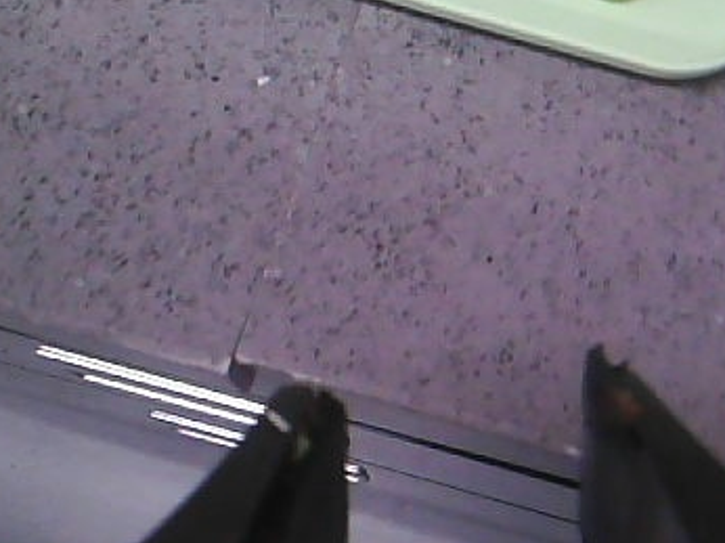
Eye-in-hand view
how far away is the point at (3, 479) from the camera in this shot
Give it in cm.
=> 111.0 centimetres
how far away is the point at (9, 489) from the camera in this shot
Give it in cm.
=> 110.7 centimetres
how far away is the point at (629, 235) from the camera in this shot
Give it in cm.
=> 29.4 centimetres
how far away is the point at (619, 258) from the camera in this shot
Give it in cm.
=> 29.2 centimetres
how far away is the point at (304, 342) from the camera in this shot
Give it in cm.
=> 29.1 centimetres
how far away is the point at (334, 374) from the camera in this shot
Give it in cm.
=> 28.8 centimetres
